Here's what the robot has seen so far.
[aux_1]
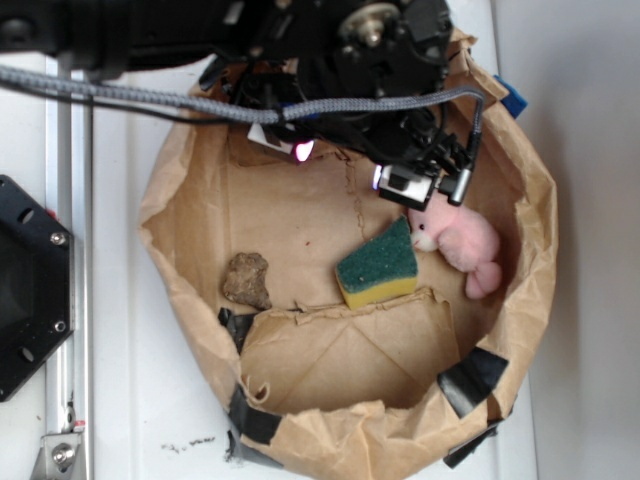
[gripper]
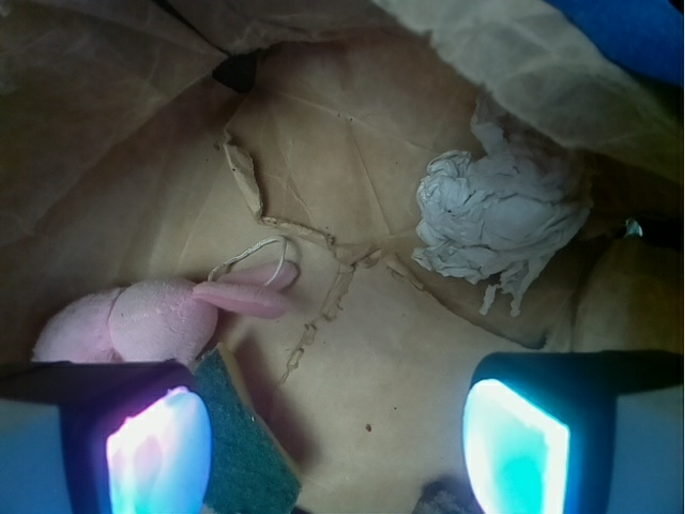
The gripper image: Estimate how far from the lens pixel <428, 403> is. 13.6 centimeters
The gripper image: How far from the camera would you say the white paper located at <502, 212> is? 8.8 centimeters
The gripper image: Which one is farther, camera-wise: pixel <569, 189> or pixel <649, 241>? Pixel <649, 241>
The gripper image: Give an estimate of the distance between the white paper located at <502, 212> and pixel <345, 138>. 7.2 centimeters
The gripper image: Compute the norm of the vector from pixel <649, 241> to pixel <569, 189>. 5.8 centimeters
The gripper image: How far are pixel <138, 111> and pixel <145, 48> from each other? 2.1 centimeters
